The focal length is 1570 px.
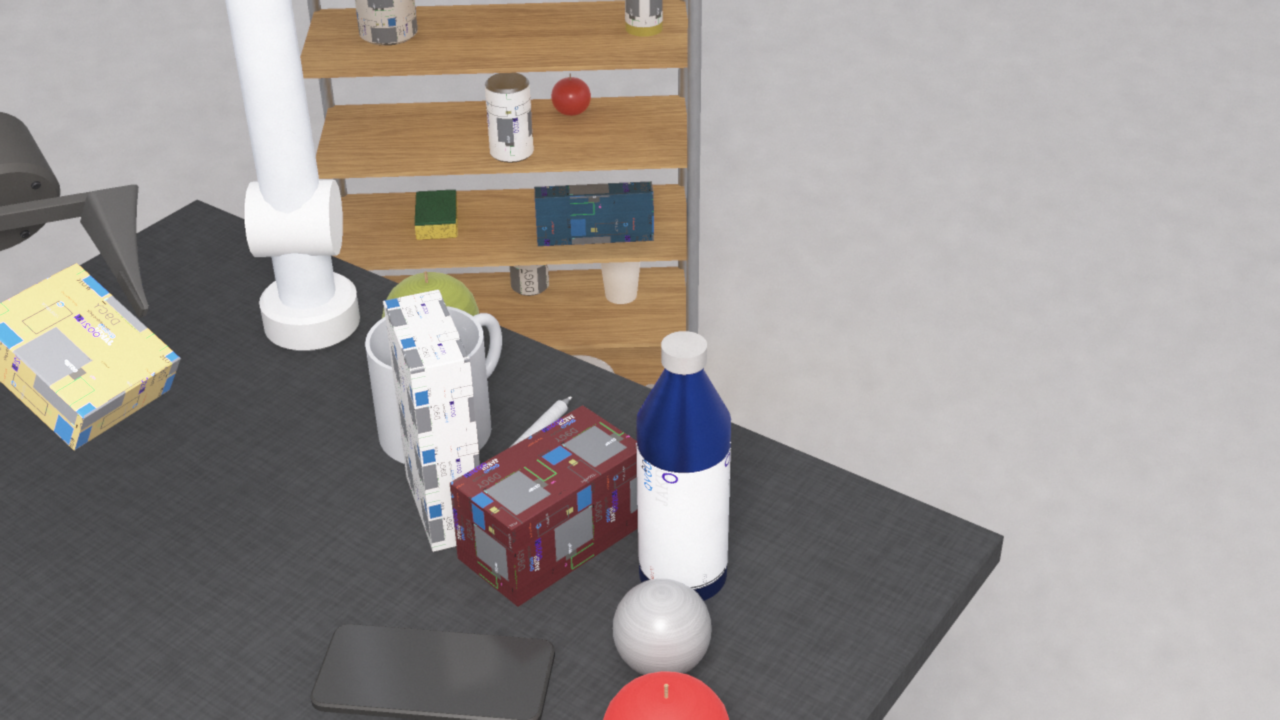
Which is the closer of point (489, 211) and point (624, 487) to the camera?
point (624, 487)

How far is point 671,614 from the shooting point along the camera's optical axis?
1.03 meters

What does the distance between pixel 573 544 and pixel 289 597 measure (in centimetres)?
20.8

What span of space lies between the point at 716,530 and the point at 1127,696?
1294 millimetres

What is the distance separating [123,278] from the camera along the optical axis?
2.690 ft

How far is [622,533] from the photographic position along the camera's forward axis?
1.18 metres

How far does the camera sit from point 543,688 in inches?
41.47

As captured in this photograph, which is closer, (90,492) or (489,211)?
(90,492)

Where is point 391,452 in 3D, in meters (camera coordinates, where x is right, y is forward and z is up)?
(-0.198, 1.258, -0.074)

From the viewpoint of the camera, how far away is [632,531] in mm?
1186

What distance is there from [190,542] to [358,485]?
0.438ft

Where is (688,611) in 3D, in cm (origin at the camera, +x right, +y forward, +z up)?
(3.2, 103.7, -16.6)

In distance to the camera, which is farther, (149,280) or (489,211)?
(489,211)

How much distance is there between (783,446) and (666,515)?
0.706 ft

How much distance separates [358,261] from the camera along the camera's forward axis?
97.16 inches

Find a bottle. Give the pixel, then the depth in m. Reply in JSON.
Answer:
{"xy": [684, 472], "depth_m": 1.052}

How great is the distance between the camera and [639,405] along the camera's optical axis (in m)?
1.31

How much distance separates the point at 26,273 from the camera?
307.2 cm
